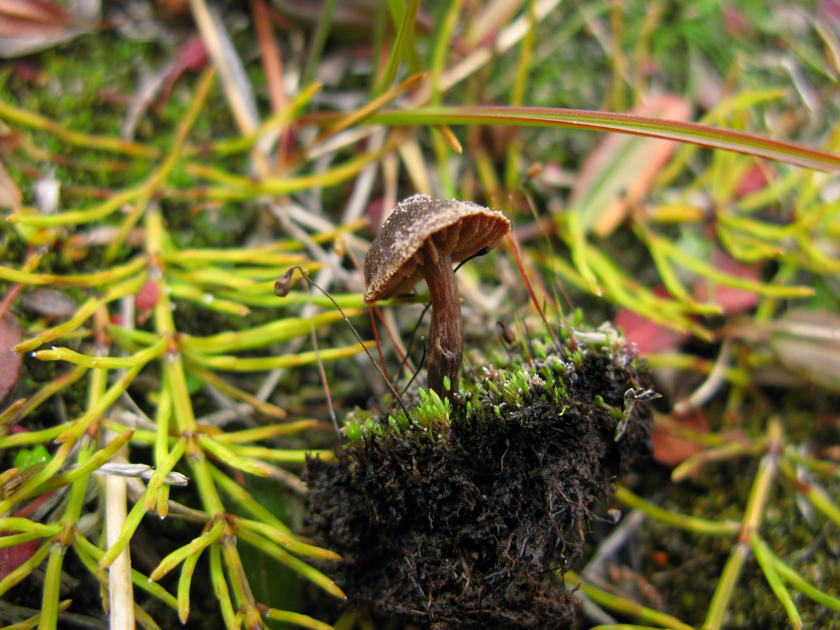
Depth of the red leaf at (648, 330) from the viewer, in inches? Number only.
3.6
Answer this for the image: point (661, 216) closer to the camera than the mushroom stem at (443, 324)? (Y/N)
N
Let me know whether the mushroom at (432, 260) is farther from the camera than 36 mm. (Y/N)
Y
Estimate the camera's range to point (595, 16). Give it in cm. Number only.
11.9
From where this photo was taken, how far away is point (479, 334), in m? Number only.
0.086
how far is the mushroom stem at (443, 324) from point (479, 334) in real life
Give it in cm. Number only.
2.1
